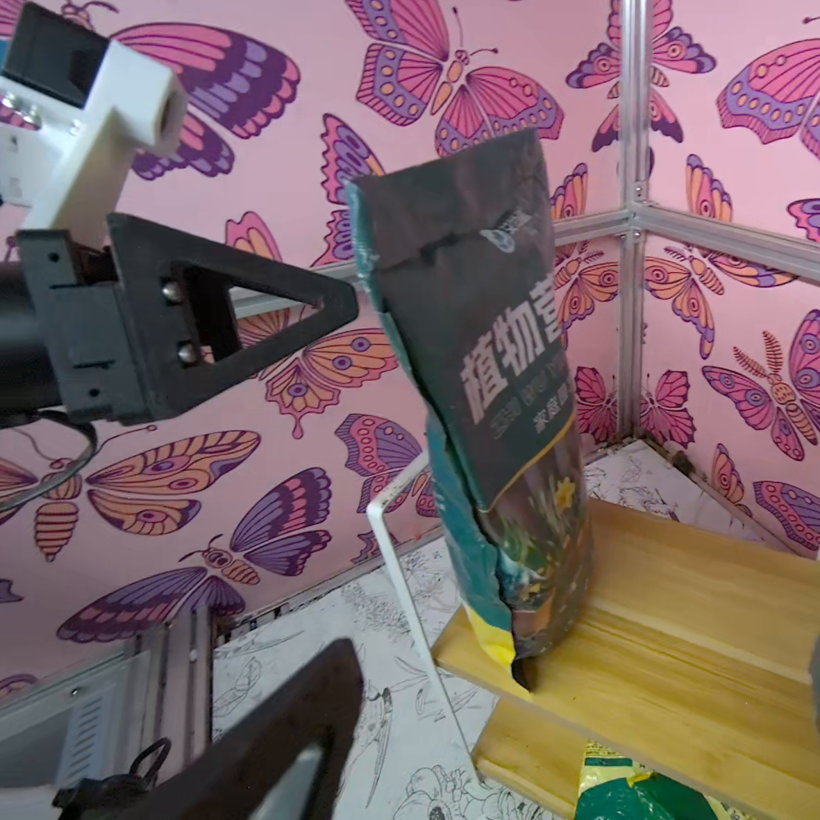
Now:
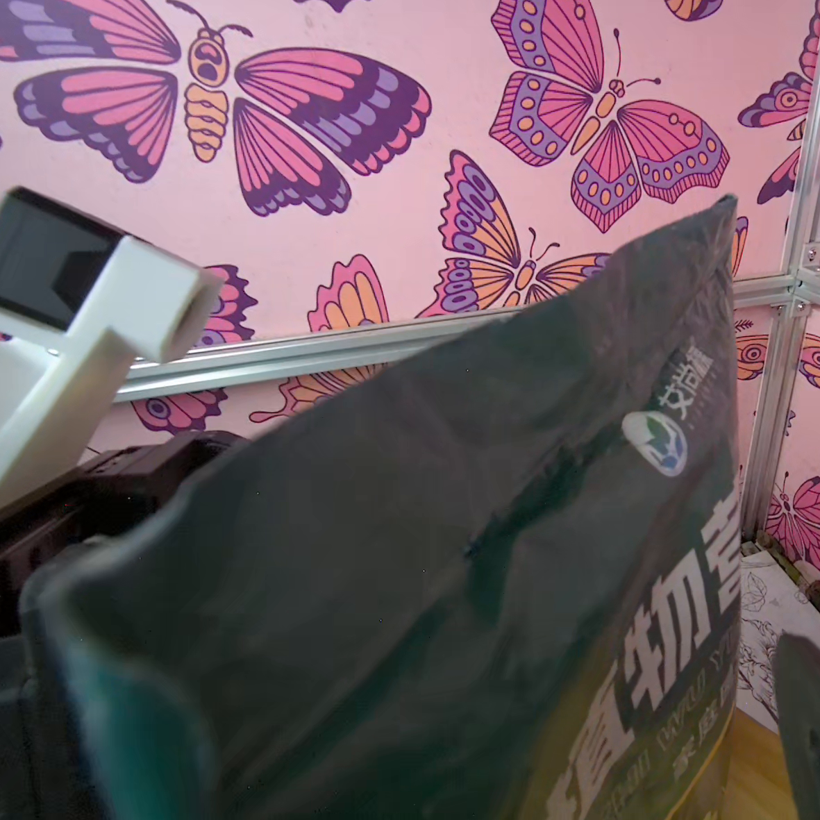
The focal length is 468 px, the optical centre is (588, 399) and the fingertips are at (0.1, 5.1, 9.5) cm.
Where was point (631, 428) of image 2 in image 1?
[484, 233]
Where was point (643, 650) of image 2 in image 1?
[505, 341]
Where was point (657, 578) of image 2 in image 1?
[508, 306]
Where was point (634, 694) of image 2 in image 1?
[503, 360]
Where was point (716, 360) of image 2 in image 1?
[533, 217]
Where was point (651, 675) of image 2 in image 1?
[512, 356]
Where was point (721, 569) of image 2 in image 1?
[544, 317]
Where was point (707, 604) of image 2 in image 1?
[539, 334]
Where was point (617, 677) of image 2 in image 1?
[492, 343]
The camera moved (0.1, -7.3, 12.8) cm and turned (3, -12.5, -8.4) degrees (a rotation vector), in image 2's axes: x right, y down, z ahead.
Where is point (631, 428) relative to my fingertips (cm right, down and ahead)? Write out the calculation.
In image 1: (484, 233)
Lens distortion: small, but non-square pixels can throw off triangulation
Depth by eye ≈ 10.8 cm
Right of the camera = (x - centre x) · depth / focal length = (631 - 588) · 10.8 / 468 = 1.0 cm
Down from the camera = (y - centre y) · depth / focal length = (428 - 399) · 10.8 / 468 = 0.7 cm
From the fingertips = (right, down, depth) - fingertips = (1.0, 0.7, 10.8) - (0.1, 5.1, 9.5) = (0.9, -4.4, 1.3) cm
Between the fingers? no
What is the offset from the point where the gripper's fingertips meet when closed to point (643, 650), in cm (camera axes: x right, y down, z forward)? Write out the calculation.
In image 1: (505, 341)
Lens distortion: small
Corrected for the turn = (505, 341) rotated by (-3, 12.5, 8.4) degrees = (615, 362)
Shift in y = 362 - 650 = -288 px
Pixels from centre = 362 - 399 = -37 px
Depth = (focal length · move down - pixels from centre · move ahead) / shift = (468 · (-7.3) - (-37) · 12.8) / (-288) = (-3416.4 - (-473.6)) / (-288) = -2942.8 / (-288) = 10.2 cm
Right of the camera ≈ 1.2 cm
Down from the camera ≈ 5.1 cm
From the fingertips = (right, down, depth) - fingertips = (1.2, 5.1, 10.2) - (0.1, 5.1, 9.5) = (1.1, 0.0, 0.7) cm
Between the fingers? maybe
